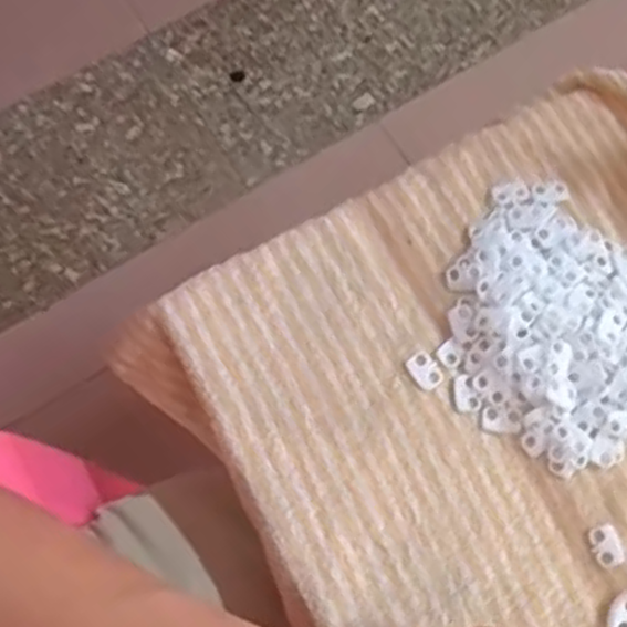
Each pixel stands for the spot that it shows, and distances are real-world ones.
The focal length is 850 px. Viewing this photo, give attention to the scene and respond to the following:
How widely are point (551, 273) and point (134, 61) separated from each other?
78.9 centimetres

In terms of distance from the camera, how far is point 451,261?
0.413 m

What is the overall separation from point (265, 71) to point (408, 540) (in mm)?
792

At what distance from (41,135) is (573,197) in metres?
0.767

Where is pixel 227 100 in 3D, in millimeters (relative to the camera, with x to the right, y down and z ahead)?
(-98, -251, 1046)

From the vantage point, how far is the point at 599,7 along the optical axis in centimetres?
101.1

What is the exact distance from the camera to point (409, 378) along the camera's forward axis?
15.65 inches

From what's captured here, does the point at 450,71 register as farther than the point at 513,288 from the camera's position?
Yes

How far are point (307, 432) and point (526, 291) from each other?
4.83 inches

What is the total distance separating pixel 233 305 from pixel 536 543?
182mm

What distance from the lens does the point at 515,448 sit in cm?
38.1

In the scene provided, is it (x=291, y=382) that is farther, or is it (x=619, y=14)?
(x=619, y=14)

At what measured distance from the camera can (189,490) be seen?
0.474 m

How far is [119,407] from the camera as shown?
889 mm

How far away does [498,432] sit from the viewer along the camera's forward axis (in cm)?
38.4

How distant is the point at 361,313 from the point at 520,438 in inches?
3.82

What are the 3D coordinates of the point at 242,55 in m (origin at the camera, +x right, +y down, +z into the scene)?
(-0.081, -0.309, 1.069)

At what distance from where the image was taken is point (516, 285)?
39.6 cm

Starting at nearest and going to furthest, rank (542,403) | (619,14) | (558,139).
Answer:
(542,403)
(558,139)
(619,14)

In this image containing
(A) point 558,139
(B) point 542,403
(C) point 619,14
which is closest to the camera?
(B) point 542,403

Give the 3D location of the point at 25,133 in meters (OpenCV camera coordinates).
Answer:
(-0.323, -0.204, 1.040)

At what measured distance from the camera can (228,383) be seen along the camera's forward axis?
40.7 cm
